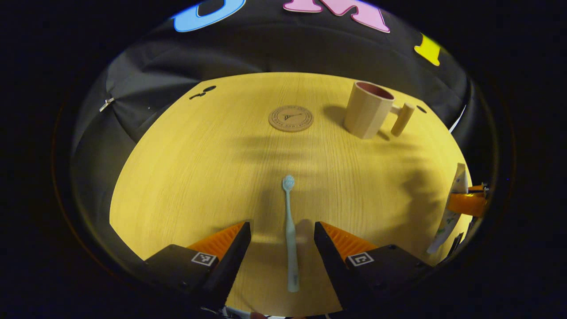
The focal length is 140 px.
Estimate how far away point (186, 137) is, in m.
0.273
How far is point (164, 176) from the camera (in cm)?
20.9
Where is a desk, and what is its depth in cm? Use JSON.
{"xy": [200, 169], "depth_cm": 21.6}
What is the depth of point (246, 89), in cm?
38.7
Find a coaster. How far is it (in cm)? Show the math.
Position in the image: (291, 118)
Opposite edges: (268, 118), (313, 118)
Apparent span = 313 − 268 = 45 px
Actual span ≈ 9.1 cm
Distance = focal length × actual span ÷ apparent span = 140 × 9.1 ÷ 45 = 28.3 cm
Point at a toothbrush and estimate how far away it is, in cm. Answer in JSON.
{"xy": [290, 230], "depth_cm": 14.8}
